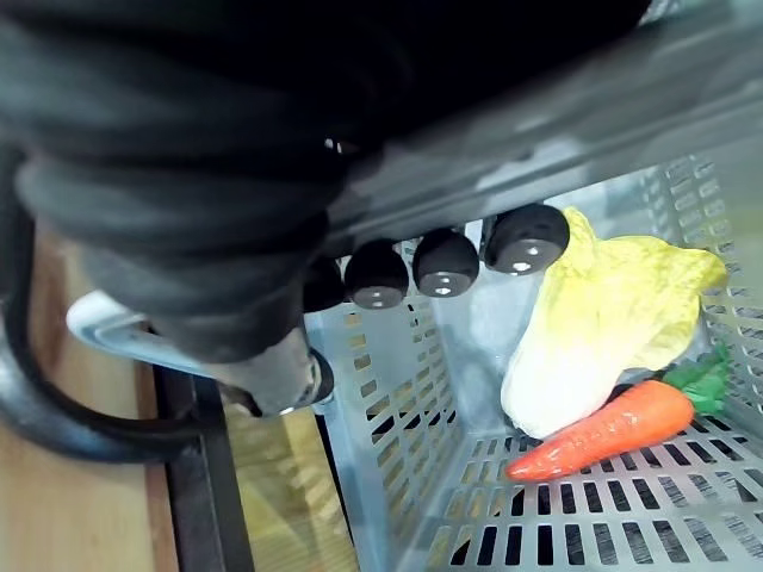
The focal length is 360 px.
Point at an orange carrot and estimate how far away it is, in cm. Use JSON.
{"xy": [565, 458], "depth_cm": 25.9}
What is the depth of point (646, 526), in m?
0.197
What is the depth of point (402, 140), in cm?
6.4
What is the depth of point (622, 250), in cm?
26.2
